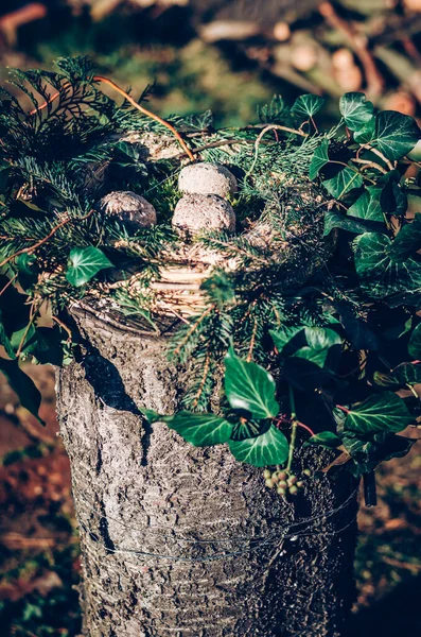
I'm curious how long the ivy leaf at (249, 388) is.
0.069 m

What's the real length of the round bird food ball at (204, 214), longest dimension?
0.062 m

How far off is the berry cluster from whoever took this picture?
0.850 m

